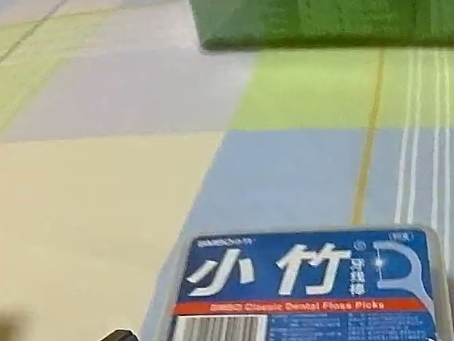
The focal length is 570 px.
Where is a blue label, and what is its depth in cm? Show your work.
Location: (352, 295)
Endpoints: (176, 300), (432, 296)
Size in pixels = sqrt((432 - 176)**2 + (300 - 296)**2) = 256 px
Actual size ~ 7.4 cm
Depth = focal length * actual size / size in pixels = 570 * 7.4 / 256 = 16.5 cm
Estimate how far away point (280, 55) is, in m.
0.320
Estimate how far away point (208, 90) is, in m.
0.303
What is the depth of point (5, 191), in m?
0.260
